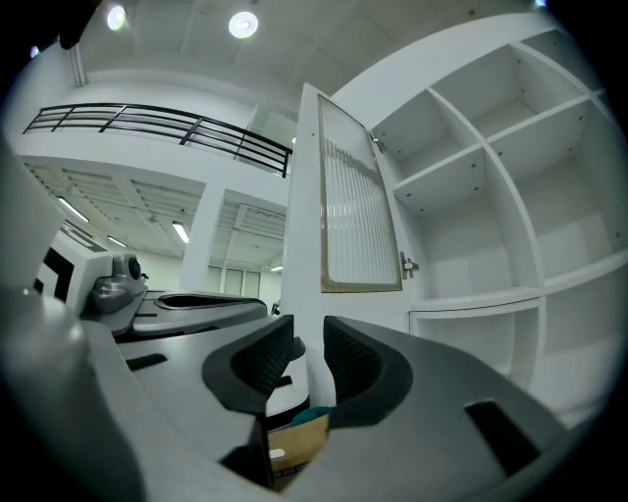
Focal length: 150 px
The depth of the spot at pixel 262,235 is 110.8 inches.
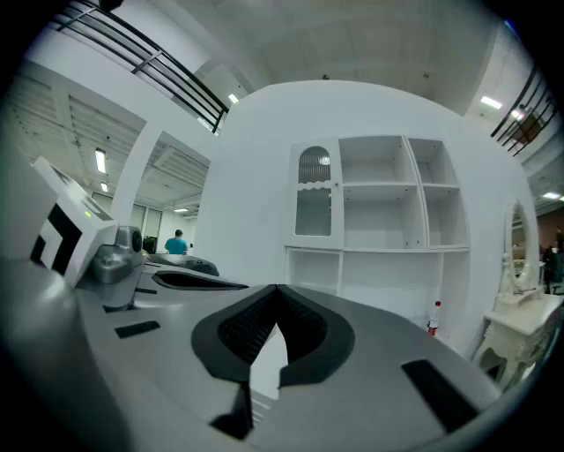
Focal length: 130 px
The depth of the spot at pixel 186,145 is 50.9 inches.
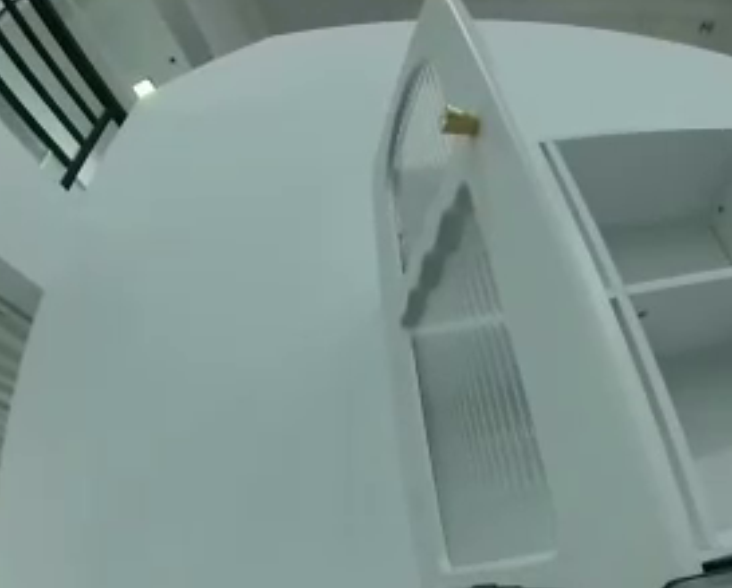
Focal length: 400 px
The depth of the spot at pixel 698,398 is 19.3 inches.
